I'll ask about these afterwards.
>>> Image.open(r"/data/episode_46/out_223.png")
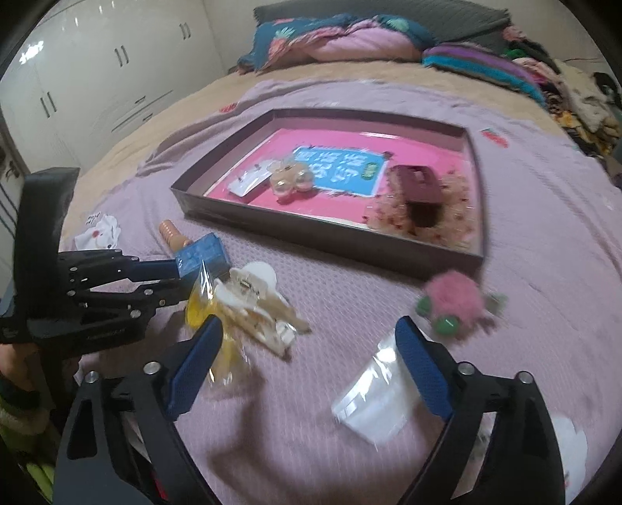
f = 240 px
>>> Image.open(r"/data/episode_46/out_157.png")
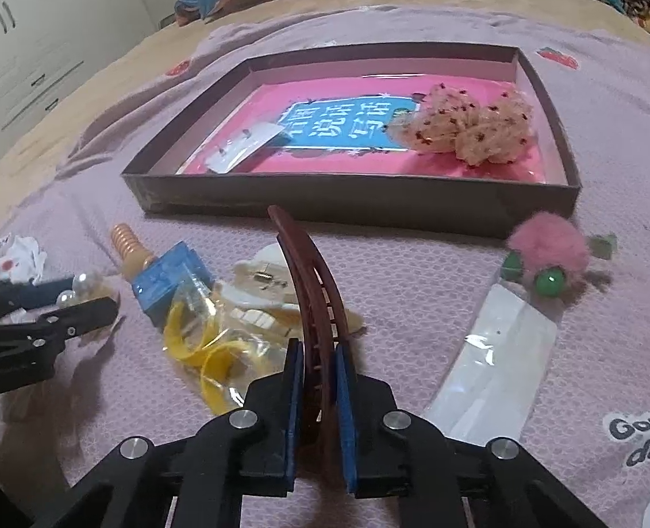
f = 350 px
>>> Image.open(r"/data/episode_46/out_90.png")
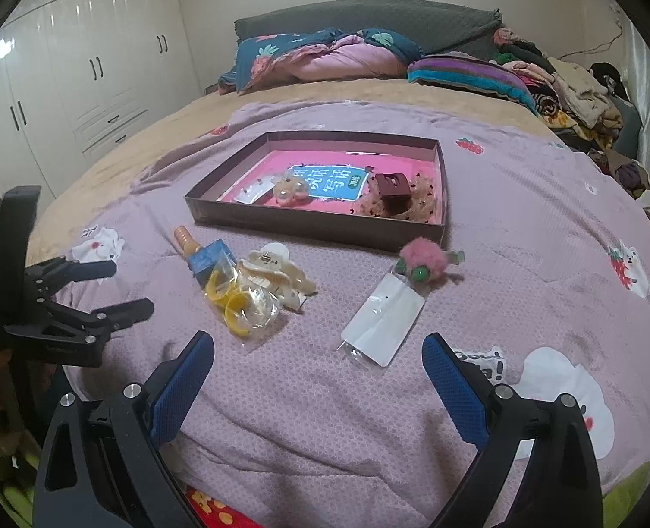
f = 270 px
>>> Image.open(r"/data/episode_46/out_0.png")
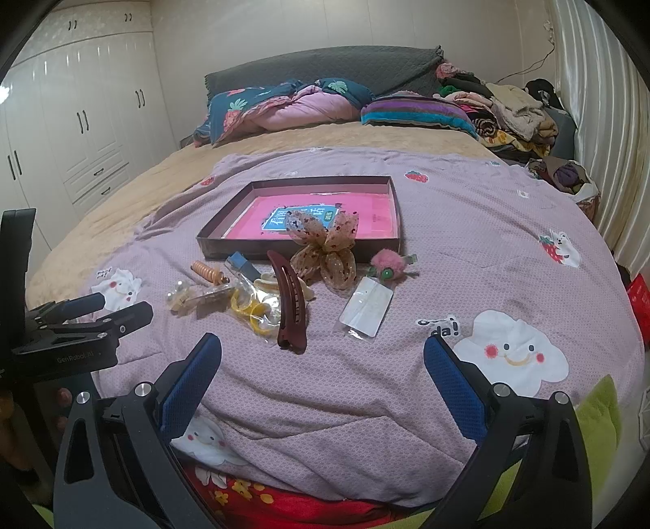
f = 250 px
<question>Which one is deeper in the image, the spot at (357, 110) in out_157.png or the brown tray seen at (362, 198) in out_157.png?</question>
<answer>The spot at (357, 110) in out_157.png lies farther out.</answer>
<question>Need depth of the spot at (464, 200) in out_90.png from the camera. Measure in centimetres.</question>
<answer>The camera is 29.4 cm from the spot at (464, 200) in out_90.png.</answer>
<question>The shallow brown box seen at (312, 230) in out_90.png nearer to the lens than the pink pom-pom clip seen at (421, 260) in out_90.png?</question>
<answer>No.</answer>
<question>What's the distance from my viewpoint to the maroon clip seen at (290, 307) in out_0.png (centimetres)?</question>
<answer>Depth: 24.9 cm.</answer>
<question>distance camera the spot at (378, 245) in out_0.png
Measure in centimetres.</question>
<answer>Close to 30.7 cm.</answer>
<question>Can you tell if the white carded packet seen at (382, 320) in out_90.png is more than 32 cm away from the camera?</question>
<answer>No.</answer>
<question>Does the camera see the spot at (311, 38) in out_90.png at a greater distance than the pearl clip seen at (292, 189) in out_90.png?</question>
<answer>Yes.</answer>
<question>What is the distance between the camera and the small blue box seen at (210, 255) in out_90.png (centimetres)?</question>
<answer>About 24.5 cm.</answer>
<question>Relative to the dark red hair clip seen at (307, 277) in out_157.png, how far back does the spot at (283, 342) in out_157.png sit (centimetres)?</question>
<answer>Roughly 2.2 cm farther from the camera.</answer>
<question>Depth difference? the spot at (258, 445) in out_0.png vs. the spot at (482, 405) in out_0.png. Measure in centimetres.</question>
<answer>13.9 cm farther.</answer>
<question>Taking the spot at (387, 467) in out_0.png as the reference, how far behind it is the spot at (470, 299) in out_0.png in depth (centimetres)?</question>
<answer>9.1 cm.</answer>
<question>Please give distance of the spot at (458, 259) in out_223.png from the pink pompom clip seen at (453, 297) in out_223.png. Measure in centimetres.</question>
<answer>The distance is about 2.5 cm.</answer>
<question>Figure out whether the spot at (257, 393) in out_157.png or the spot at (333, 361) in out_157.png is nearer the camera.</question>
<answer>The spot at (257, 393) in out_157.png, it seems.</answer>
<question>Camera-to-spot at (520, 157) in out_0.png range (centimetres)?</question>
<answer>It's 119.4 cm away.</answer>
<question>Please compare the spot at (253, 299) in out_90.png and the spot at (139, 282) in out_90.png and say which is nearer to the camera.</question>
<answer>Looks like the spot at (253, 299) in out_90.png.</answer>
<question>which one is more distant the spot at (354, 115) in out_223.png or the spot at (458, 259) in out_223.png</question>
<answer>The spot at (354, 115) in out_223.png sits farther back.</answer>
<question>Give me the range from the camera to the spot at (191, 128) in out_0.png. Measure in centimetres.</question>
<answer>Its depth is about 224.3 cm.</answer>
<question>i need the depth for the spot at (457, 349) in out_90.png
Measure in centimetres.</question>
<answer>17.2 cm from the camera.</answer>
